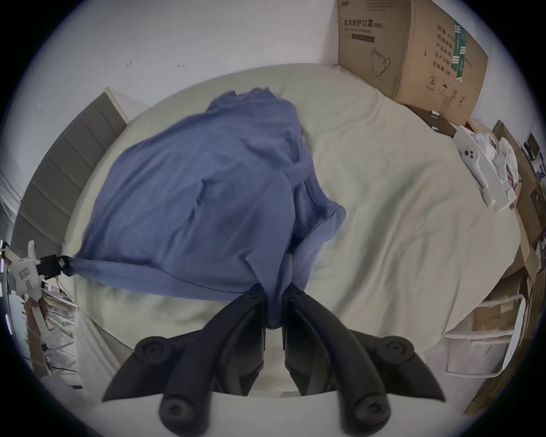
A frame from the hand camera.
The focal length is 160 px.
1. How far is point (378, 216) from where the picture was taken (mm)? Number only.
182
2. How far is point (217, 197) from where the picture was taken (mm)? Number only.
210
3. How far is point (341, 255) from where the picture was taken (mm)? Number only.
170
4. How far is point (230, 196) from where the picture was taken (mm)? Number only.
207
